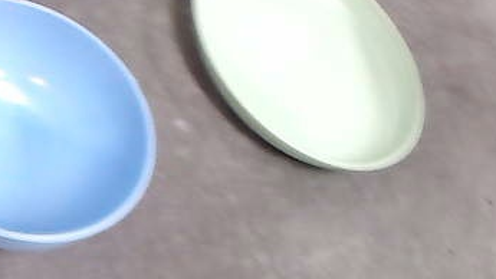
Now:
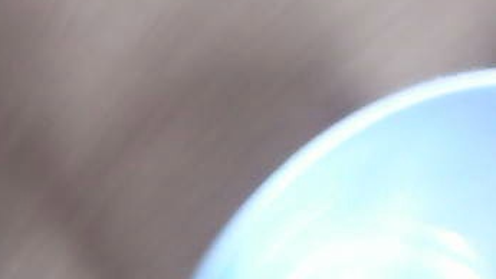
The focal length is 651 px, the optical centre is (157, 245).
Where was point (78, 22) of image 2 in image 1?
out of view
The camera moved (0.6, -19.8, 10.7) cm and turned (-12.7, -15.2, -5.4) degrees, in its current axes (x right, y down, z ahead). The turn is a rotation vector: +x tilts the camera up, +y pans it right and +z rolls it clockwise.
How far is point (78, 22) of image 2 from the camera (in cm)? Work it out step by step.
Match in image 1: out of view, so can't triangulate
Estimated depth ≈ 25.6 cm
